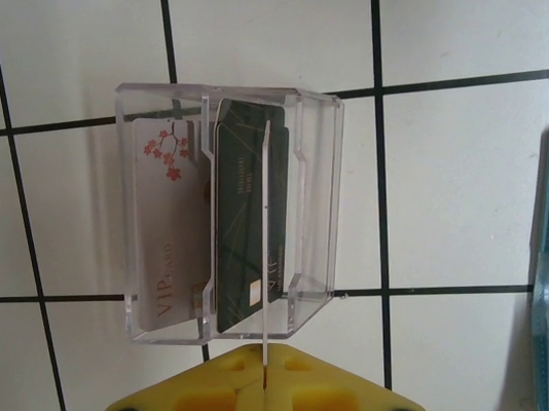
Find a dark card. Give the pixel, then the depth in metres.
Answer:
(250, 226), 0.177 metres

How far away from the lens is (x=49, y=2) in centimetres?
20.8

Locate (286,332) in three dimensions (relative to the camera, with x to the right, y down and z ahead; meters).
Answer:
(0.005, 0.054, 0.171)

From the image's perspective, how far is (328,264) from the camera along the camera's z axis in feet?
0.69

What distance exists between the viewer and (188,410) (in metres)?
0.07

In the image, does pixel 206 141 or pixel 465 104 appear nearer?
pixel 206 141

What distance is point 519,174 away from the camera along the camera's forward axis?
193 millimetres

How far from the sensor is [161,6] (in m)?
0.20

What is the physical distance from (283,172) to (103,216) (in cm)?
10.6

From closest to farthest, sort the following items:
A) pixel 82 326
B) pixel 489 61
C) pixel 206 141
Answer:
1. pixel 206 141
2. pixel 489 61
3. pixel 82 326

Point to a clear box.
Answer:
(314,204)

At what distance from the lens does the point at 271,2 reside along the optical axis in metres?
0.19

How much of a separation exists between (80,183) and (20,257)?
0.208 feet

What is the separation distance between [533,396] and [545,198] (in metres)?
0.10

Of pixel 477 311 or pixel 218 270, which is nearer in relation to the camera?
pixel 218 270

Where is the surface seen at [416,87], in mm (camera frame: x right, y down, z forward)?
(66, -54, 193)

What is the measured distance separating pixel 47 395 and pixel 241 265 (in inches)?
6.99

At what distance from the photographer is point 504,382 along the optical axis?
0.688 ft

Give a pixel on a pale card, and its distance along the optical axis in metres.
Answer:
(171, 235), 0.165 metres

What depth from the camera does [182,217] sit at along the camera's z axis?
0.17m
